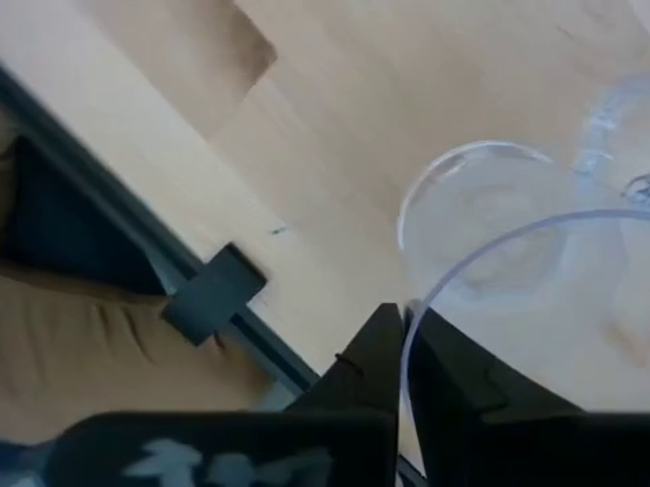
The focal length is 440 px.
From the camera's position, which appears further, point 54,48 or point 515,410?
point 54,48

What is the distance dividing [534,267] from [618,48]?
8.0 centimetres

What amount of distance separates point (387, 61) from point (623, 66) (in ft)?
0.250

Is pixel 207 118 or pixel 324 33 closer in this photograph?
pixel 324 33

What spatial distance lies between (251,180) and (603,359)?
0.165 metres

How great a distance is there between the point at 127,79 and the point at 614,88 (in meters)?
0.181

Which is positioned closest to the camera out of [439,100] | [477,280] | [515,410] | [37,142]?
[515,410]

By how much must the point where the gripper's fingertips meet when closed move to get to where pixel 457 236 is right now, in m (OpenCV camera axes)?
(0.034, -0.022, 0.064)

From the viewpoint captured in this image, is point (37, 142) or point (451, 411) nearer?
point (451, 411)

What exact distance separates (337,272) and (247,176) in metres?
0.056

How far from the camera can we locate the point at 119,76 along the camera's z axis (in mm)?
183

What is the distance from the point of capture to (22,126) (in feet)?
0.667

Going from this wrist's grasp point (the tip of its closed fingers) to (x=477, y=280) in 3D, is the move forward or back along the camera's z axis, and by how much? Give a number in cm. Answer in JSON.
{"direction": "forward", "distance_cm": 6.8}

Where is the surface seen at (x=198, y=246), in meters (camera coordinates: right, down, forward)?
(-0.058, 0.002, 0.207)

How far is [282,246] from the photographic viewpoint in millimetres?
195

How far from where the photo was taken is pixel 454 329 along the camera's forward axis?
8.6cm

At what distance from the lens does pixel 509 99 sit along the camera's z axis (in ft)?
0.478

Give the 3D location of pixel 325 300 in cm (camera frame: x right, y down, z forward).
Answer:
(0.1, 2.6, 20.0)

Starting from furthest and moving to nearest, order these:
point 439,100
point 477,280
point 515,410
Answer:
point 477,280 → point 439,100 → point 515,410

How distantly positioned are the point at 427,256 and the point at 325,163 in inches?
2.21

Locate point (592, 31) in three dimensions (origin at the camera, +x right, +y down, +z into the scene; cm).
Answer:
(8.4, -6.7, 13.1)

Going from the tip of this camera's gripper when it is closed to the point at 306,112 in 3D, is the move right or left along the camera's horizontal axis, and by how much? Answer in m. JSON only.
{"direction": "left", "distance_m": 0.026}

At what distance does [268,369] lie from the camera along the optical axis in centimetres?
22.3

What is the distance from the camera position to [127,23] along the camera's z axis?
0.569ft

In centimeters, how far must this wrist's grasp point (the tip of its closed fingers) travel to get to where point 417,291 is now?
8.0

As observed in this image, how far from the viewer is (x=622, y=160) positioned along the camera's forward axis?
0.468ft

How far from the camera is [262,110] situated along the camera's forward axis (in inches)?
6.79
